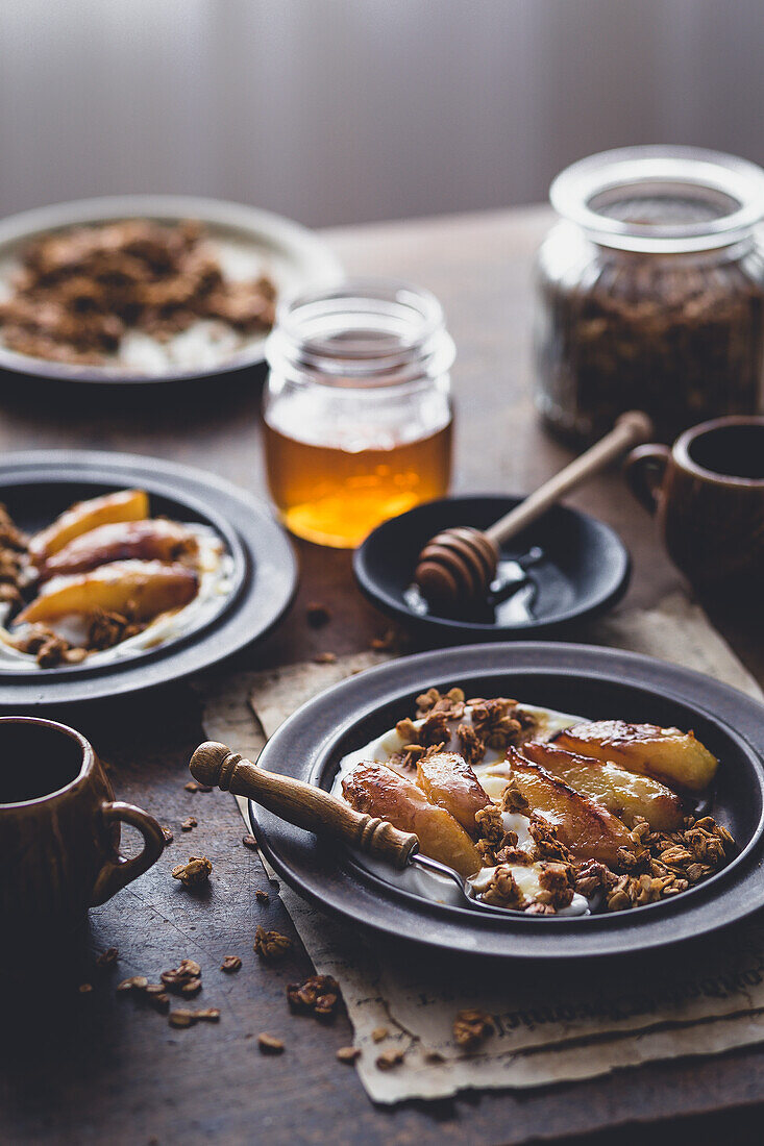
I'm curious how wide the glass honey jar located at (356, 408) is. Around 8 cm.
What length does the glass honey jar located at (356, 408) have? Around 11 cm.
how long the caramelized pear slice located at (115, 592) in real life Around 7 cm.
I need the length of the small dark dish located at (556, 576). Around 11 cm.
